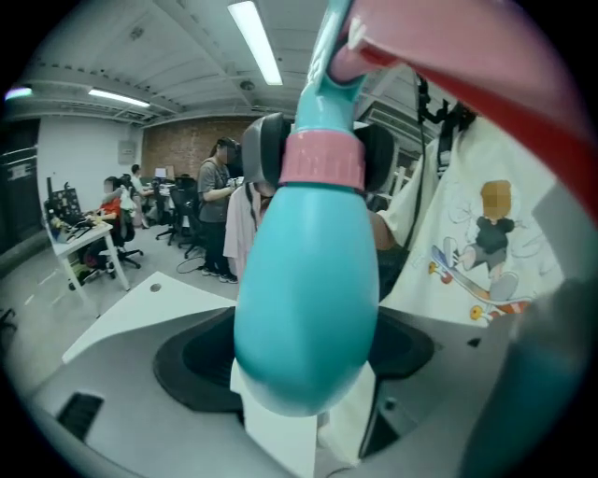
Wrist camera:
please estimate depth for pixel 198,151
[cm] 267.7
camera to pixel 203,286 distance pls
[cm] 149.1
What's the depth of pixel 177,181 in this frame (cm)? 138.9
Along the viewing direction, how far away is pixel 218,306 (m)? 0.491
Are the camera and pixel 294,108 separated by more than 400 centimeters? no
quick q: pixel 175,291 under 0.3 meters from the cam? no
